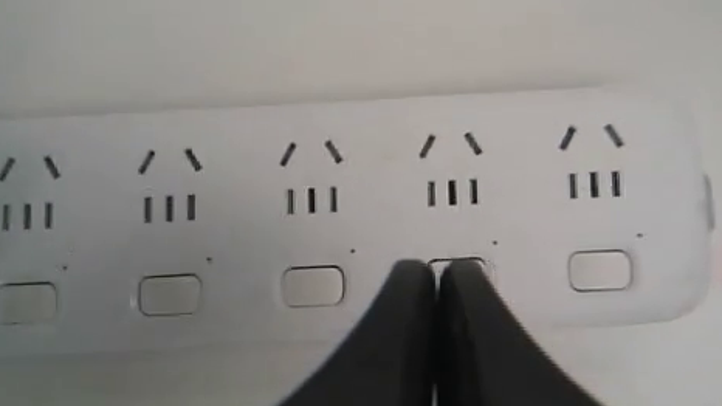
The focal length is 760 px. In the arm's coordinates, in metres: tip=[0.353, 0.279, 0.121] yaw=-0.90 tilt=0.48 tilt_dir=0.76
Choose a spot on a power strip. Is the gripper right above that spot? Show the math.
Power strip: at (174, 228)
Going straight down, the gripper lands at: (440, 293)
Error right in the image ≈ -0.079 m
Error up in the image ≈ 0.019 m
Image right, in the arm's axes = (cos(yaw), sin(yaw)) = (cos(-0.90), sin(-0.90)) = (0.622, -0.783)
Image up, in the arm's axes = (-sin(yaw), cos(yaw)) = (0.783, 0.622)
Move = error right × image right + error up × image up = -0.079 × (0.622, -0.783) + 0.019 × (0.783, 0.622) = (-0.034, 0.074) m
Target = tip + move = (0.353, 0.279) + (-0.034, 0.074) = (0.319, 0.353) m
Length of the move = √((-0.034)² + 0.074²) = 0.081 m
Lined up (within 0.02 m)? 0.081 ≥ 0.02, so no
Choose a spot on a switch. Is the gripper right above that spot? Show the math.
Switch: at (594, 270)
Going straight down, the gripper lands at: (440, 293)
Error right in the image ≈ 0.045 m
Error up in the image ≈ 0.010 m
Image right, in the arm's axes = (cos(yaw), sin(yaw)) = (cos(-0.90), sin(-0.90)) = (0.622, -0.783)
Image up, in the arm's axes = (-sin(yaw), cos(yaw)) = (0.783, 0.622)
Move = error right × image right + error up × image up = 0.045 × (0.622, -0.783) + 0.010 × (0.783, 0.622) = (0.036, -0.029) m
Target = tip + move = (0.353, 0.279) + (0.036, -0.029) = (0.389, 0.250) m
Length of the move = √(0.036² + (-0.029)²) = 0.046 m
Lined up (within 0.02 m)? 0.046 ≥ 0.02, so no
